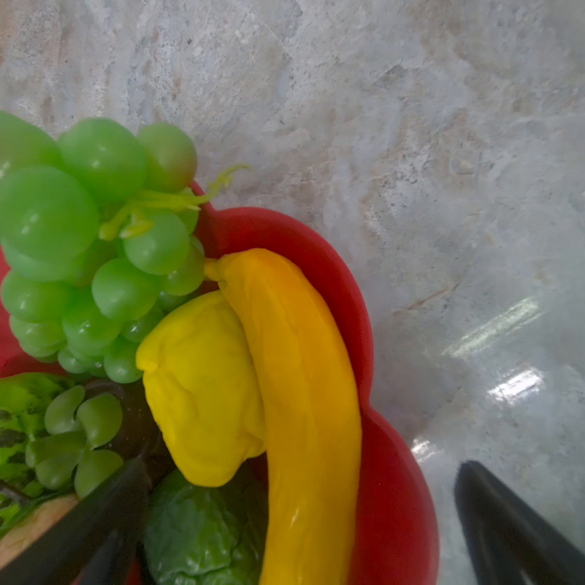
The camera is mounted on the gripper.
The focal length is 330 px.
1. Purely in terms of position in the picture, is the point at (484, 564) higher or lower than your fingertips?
lower
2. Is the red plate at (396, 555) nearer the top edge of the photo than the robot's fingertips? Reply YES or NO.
NO
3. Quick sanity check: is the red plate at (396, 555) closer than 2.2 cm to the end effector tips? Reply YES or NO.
NO
